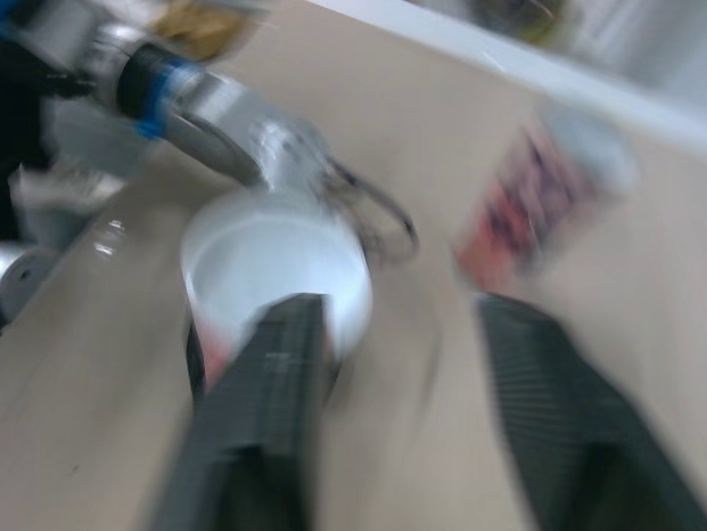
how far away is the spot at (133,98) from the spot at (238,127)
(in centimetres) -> Straight line: 9 centimetres.
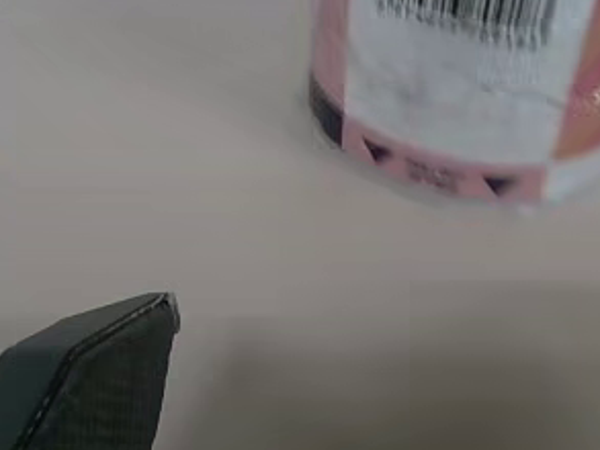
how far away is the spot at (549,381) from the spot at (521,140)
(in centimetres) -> Straight line: 5 centimetres.
